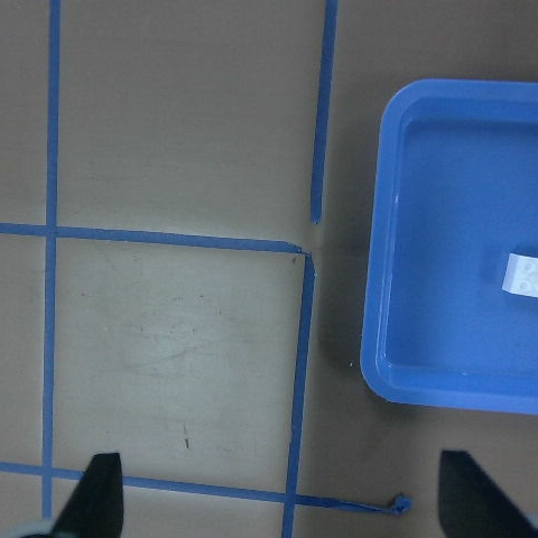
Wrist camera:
Q: If the end effector travels 20 cm straight along where it's pointed, does it stop short of the blue tray @ (488, 167)?
A: yes
Q: What lateral offset do the fingertips have to make up to be aligned with the blue tray @ (488, 167)? In cm, please. Use signs: + is left.
A: -19.3
